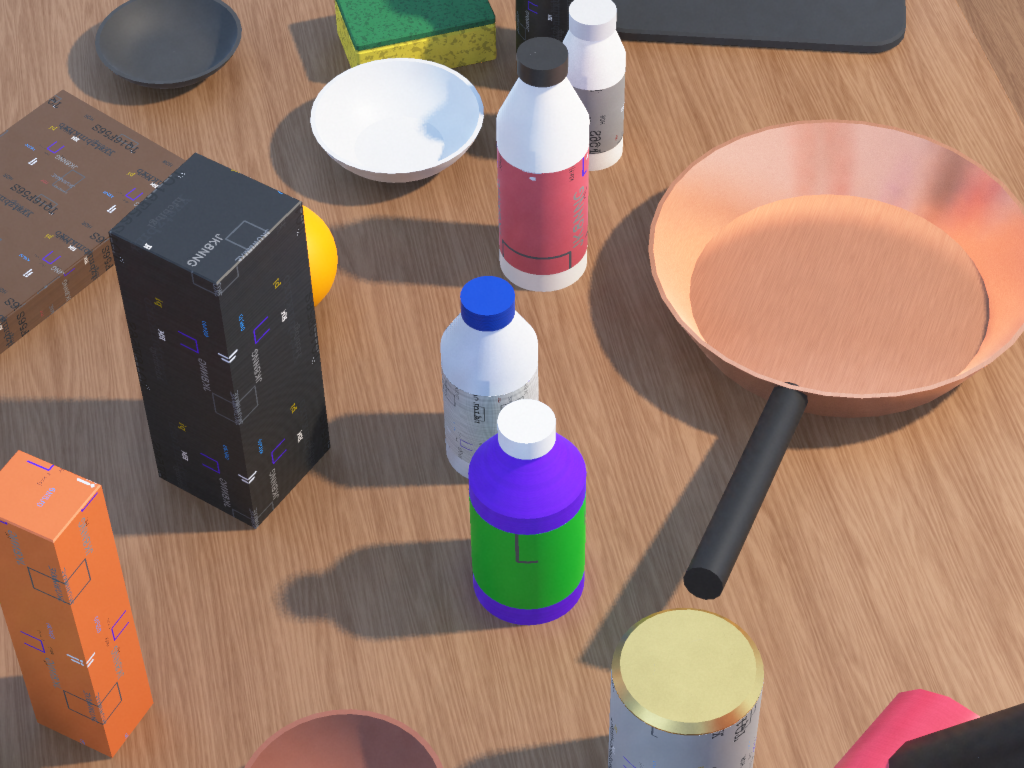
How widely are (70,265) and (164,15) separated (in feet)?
0.86

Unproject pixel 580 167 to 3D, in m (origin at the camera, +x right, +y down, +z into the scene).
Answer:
(0.041, -0.130, 1.337)

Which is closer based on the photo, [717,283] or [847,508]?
[847,508]

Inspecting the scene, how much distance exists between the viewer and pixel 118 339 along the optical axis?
1.38 meters

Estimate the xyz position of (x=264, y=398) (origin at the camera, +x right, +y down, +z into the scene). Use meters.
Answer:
(-0.136, 0.008, 1.221)

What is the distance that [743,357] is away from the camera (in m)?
1.36

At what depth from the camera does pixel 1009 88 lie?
8.830ft

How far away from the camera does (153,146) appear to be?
1.46 m

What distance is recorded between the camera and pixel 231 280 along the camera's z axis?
1.14 meters

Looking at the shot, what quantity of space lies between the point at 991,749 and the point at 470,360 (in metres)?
0.43

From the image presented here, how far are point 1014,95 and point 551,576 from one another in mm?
1655

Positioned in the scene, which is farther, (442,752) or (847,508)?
(847,508)

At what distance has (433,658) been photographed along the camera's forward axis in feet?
3.99

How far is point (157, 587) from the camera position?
125.2 cm

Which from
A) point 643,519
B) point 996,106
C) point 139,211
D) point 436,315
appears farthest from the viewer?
point 996,106

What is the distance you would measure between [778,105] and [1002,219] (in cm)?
19.6

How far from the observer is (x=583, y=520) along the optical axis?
1197mm
